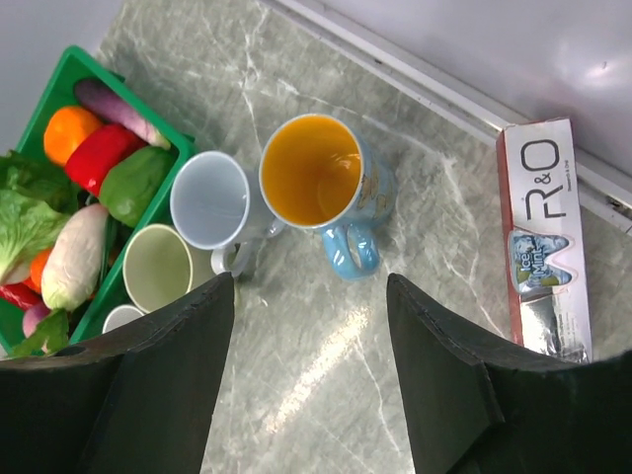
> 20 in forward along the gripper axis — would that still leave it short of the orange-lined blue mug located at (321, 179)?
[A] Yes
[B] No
B
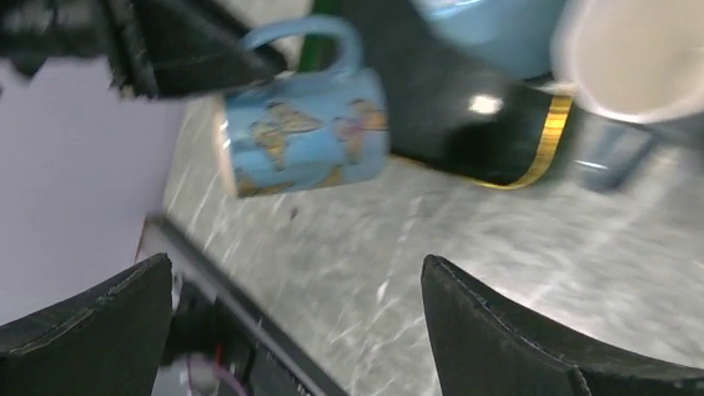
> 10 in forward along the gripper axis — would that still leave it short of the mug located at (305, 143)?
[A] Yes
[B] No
B
